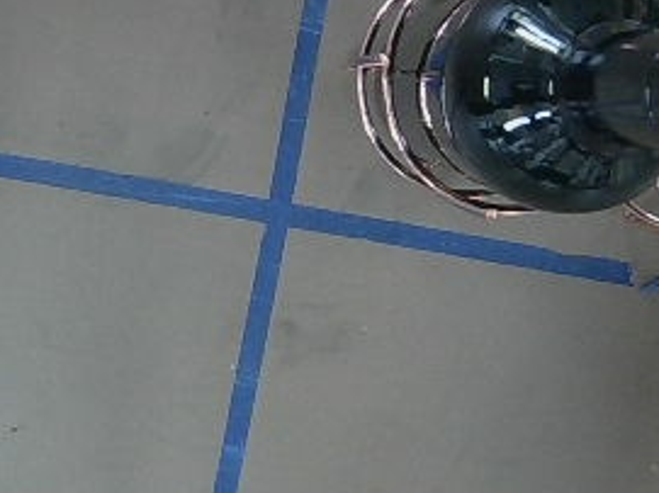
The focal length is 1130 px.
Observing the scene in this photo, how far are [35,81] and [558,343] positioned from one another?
246 millimetres

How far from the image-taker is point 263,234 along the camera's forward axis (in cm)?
47.2

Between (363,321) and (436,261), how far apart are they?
0.131 feet

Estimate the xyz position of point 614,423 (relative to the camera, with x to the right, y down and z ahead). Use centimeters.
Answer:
(12.2, 7.6, 49.9)

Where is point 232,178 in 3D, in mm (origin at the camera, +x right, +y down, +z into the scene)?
(-40, -28, 468)

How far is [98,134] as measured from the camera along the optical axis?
18.10 inches

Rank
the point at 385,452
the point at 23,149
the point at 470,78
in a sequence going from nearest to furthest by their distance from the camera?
the point at 470,78 → the point at 23,149 → the point at 385,452

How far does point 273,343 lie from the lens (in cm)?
47.9

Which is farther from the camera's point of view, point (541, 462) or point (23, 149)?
point (541, 462)

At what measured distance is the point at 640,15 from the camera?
0.302 m

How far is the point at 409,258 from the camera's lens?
0.480 metres

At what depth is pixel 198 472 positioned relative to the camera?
1.582 feet

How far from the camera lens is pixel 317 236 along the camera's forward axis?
18.69 inches

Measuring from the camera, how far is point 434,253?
1.579 ft

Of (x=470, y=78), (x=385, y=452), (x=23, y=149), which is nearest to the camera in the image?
(x=470, y=78)

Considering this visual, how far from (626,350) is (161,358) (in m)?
0.198

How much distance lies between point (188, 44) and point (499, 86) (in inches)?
7.56

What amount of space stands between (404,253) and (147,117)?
12.2 cm

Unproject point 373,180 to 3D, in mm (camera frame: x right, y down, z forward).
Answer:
(18, -28, 474)

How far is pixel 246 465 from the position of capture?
0.484 meters

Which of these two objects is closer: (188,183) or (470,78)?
(470,78)

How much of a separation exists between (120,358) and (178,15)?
5.70 inches

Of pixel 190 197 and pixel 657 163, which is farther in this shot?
pixel 190 197
